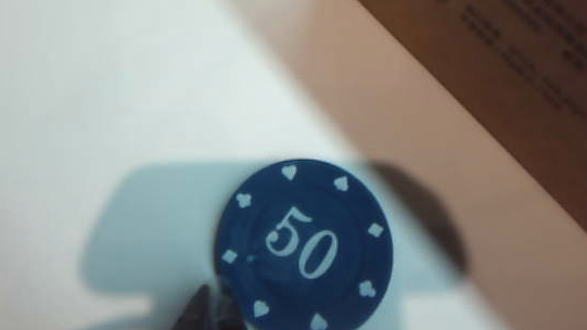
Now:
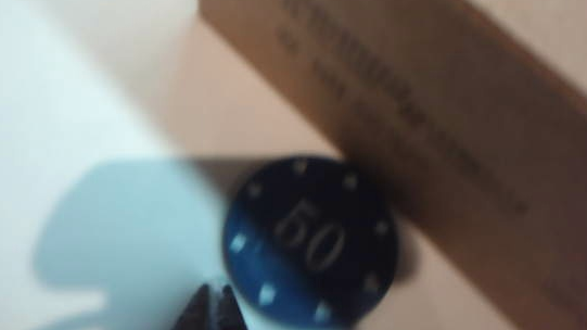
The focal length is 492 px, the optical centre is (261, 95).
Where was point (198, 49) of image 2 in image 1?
[327, 4]
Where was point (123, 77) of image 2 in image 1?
[255, 26]
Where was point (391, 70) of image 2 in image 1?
[567, 6]
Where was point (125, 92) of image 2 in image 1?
[257, 40]
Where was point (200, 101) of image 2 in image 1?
[329, 53]
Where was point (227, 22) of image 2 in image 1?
out of view
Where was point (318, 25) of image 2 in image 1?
out of view
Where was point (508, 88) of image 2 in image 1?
out of view
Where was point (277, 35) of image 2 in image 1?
out of view
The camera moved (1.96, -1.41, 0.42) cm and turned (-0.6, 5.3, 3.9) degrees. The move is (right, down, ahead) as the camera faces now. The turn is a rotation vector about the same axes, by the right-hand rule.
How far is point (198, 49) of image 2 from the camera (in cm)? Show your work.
Same point in image 1: (327, 4)
Lens distortion: small
With the camera's turn undone = (327, 4) rotated by (0.6, -5.3, -3.9) degrees = (275, -3)
Shift in x = 275 - 198 = 77 px
Pixels from centre = 275 - 261 = 14 px
Depth = (focal length * move right - pixels from centre * move ahead) / shift = (492 * 1.96 - 14 * 0.42) / 77 = (964.32 - 5.88) / 77 = 958.44 / 77 = 12.4 cm
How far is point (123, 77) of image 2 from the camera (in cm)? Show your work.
Same point in image 1: (255, 26)
Lens distortion: small
With the camera's turn undone = (255, 26) rotated by (0.6, -5.3, -3.9) degrees = (204, 22)
Shift in x = 204 - 123 = 81 px
Pixels from centre = 204 - 261 = -57 px
Depth = (focal length * move right - pixels from centre * move ahead) / shift = (492 * 1.96 - (-57) * 0.42) / 81 = (964.32 - (-23.94)) / 81 = 988.26 / 81 = 12.2 cm
